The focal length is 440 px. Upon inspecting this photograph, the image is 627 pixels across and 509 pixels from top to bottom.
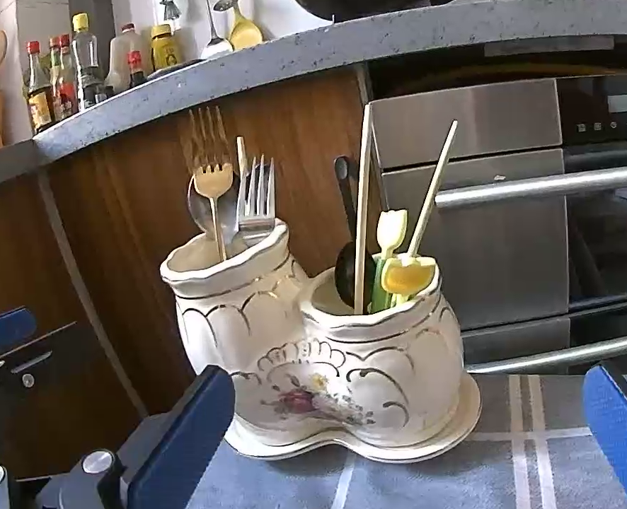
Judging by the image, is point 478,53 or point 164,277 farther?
point 478,53

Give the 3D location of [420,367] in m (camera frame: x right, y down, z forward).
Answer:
(0.054, 0.060, 0.218)

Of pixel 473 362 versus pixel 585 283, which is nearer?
pixel 585 283

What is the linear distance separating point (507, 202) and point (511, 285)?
0.410ft

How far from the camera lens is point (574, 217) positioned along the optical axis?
42.6 cm

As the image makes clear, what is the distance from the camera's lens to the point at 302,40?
393 mm

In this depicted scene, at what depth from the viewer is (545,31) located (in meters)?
0.335

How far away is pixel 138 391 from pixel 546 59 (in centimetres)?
79.9

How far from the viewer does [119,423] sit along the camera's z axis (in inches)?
25.03

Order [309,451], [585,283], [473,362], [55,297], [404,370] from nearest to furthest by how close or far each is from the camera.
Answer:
1. [404,370]
2. [309,451]
3. [585,283]
4. [473,362]
5. [55,297]

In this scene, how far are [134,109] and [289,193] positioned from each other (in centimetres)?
21.1

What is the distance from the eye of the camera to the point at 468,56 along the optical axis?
48.5cm

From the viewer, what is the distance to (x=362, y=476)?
257mm

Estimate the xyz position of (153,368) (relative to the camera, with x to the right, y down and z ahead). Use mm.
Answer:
(-260, 177, 646)

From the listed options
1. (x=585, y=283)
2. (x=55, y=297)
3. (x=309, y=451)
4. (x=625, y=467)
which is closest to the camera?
(x=625, y=467)

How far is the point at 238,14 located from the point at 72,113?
0.444 meters

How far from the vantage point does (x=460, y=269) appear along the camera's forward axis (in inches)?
18.88

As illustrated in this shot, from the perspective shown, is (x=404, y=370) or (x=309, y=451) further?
(x=309, y=451)

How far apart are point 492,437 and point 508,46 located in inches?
18.06

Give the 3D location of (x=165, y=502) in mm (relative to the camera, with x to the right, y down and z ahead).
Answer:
(-35, 52, 80)

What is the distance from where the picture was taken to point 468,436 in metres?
0.260

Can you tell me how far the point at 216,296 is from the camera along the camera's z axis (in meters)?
0.237

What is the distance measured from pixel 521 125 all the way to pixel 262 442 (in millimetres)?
387
